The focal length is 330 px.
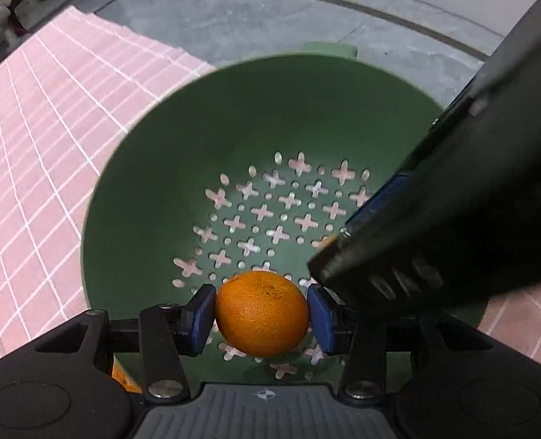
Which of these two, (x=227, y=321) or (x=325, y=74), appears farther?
(x=325, y=74)

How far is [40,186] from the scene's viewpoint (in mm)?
274

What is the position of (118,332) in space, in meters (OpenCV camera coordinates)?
(-0.046, 0.034, 0.090)

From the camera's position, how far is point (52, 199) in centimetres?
26.2

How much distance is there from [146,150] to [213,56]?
3.190 ft

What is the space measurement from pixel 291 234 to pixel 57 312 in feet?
0.599

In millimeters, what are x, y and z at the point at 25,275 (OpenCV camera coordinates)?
(-209, 50, 228)

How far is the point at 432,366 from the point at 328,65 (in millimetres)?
162

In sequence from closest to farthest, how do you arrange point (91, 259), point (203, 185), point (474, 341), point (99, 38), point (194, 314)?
point (474, 341), point (194, 314), point (91, 259), point (203, 185), point (99, 38)

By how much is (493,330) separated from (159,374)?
0.180 metres

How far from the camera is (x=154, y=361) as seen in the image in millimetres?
71

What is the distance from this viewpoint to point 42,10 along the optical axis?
211.2cm

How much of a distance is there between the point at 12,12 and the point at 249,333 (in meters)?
2.275

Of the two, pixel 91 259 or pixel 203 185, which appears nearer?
pixel 91 259

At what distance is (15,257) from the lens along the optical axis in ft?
0.787

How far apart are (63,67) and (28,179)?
0.219 metres

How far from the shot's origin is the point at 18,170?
0.980 ft

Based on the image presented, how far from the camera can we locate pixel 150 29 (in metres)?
1.222

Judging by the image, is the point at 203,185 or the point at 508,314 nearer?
the point at 508,314

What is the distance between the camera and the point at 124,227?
17.7 cm

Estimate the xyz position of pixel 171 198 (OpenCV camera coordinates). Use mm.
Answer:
(-63, -13, 208)

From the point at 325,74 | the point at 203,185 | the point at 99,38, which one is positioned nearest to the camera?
the point at 325,74

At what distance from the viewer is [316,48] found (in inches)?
6.79
